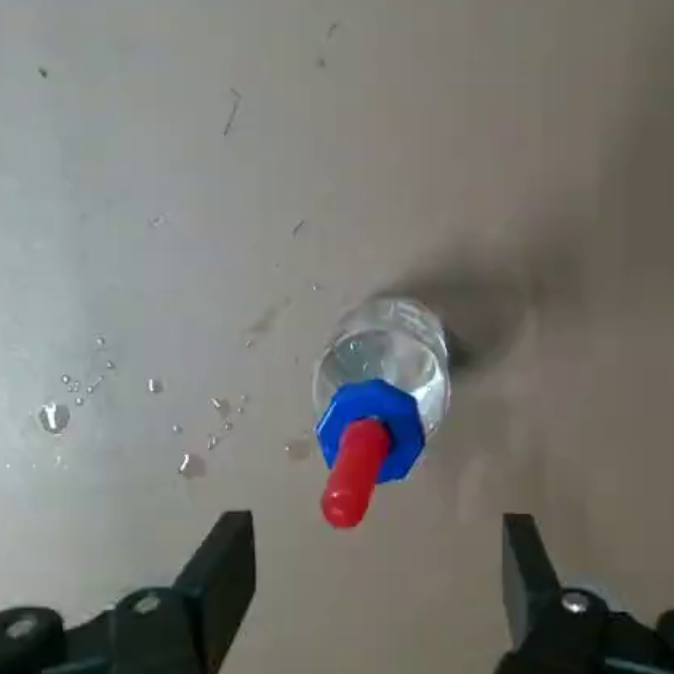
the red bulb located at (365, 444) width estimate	1.3 centimetres
